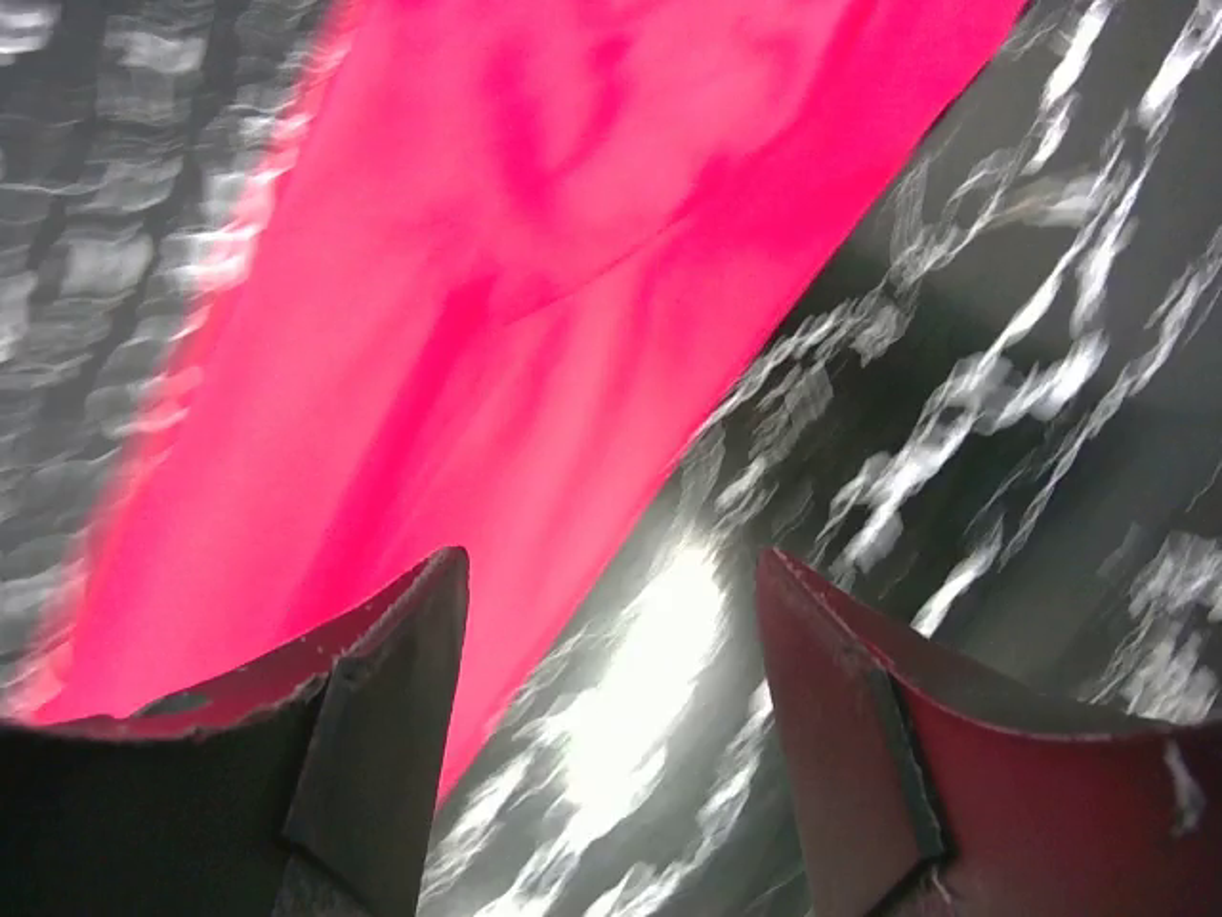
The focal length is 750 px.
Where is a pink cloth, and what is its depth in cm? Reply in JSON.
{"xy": [554, 209], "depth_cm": 30.3}
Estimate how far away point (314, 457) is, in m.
0.34
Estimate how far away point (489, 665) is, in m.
0.34
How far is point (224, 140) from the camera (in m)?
0.34
